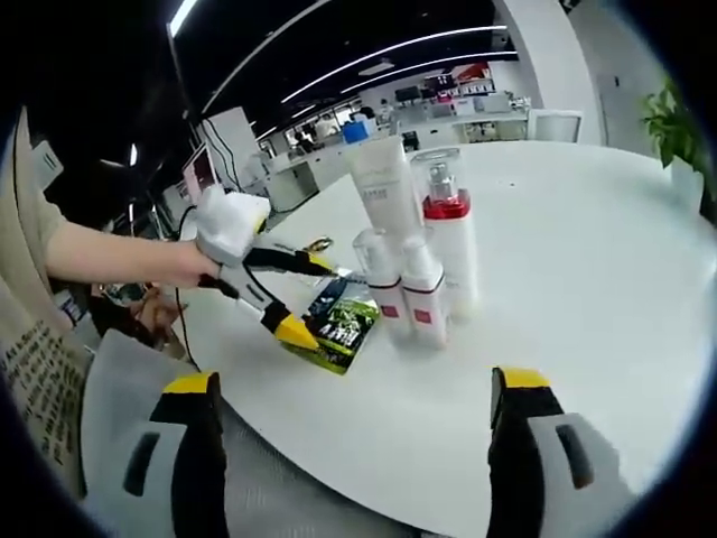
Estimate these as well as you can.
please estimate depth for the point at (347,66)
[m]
The point at (347,66) sits about 3.486 metres away.
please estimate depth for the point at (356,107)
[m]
The point at (356,107) sits about 4.432 metres away.
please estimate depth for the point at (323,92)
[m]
The point at (323,92) sits about 4.158 metres away.
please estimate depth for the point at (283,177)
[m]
The point at (283,177) sits about 3.448 metres away.
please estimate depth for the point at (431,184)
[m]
The point at (431,184) sits about 0.171 metres away.
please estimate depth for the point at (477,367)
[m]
The point at (477,367) sits about 0.182 metres away.
